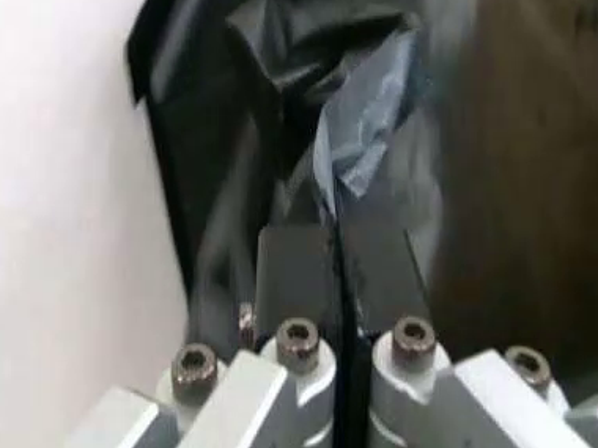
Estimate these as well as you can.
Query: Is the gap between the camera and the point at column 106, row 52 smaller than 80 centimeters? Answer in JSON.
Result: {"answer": true}
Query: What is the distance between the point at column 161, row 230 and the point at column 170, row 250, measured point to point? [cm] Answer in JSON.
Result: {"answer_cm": 1.9}
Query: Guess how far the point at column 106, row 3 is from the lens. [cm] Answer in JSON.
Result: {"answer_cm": 34.2}
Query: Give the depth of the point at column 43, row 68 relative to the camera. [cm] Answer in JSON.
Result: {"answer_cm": 33.2}
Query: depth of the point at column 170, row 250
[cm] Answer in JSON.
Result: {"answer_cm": 44.4}
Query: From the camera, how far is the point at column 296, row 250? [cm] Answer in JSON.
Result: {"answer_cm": 11.1}
